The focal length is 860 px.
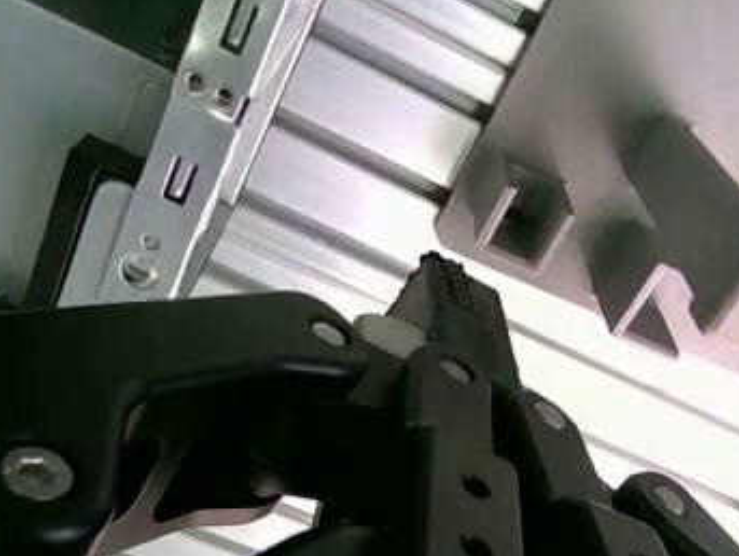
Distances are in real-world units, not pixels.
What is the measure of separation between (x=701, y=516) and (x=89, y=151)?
0.503 ft

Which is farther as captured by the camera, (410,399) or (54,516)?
(410,399)

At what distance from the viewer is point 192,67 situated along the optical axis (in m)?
0.188

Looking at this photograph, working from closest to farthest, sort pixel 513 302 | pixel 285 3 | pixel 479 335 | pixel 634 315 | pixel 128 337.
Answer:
pixel 128 337 → pixel 479 335 → pixel 285 3 → pixel 634 315 → pixel 513 302

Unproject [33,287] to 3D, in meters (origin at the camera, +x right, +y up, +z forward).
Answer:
(-0.084, -0.003, 0.215)

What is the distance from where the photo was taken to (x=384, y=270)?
0.395 m

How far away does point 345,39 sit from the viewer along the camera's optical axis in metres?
0.352

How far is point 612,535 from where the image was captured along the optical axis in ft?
0.317

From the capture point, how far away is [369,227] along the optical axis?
38.6 cm

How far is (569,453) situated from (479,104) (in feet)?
0.852

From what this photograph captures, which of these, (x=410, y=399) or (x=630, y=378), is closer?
(x=410, y=399)

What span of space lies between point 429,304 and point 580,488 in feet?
0.155

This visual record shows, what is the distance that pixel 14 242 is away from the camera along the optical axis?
8.73 inches

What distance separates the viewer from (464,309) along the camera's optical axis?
150 mm

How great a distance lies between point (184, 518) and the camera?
0.106 m

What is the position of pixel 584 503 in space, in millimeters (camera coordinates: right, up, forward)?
(27, -28, 102)

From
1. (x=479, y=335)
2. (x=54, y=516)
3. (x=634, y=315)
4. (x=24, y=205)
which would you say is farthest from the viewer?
(x=634, y=315)

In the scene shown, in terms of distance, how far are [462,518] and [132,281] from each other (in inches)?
5.66

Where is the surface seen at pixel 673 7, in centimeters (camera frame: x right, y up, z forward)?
(11.6, 10.2, 33.3)

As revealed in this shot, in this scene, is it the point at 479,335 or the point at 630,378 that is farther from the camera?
the point at 630,378

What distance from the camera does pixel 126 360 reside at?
0.308 ft

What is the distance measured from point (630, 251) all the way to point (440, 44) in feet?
0.383

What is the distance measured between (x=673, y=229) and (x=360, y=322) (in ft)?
0.640
